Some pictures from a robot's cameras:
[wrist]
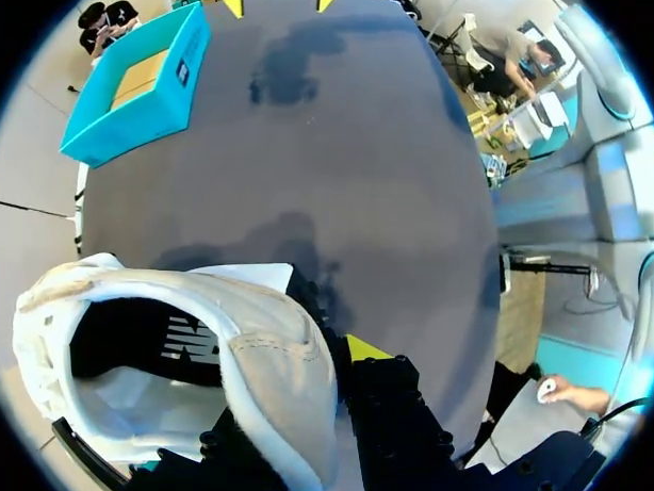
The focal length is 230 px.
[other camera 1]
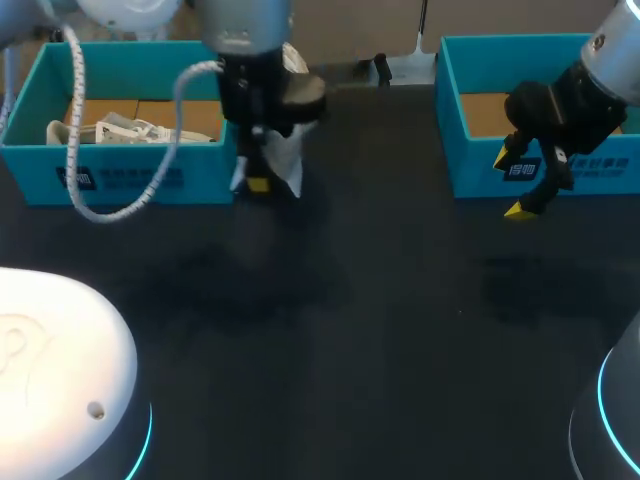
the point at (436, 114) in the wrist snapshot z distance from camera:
0.411 m
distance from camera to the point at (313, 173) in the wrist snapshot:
0.365 m
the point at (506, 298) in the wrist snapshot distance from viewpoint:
1.306 m
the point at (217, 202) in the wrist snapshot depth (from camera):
0.342 m
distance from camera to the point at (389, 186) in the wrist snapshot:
0.383 m
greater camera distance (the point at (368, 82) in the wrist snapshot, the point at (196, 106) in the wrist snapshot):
the point at (368, 82) in the wrist snapshot
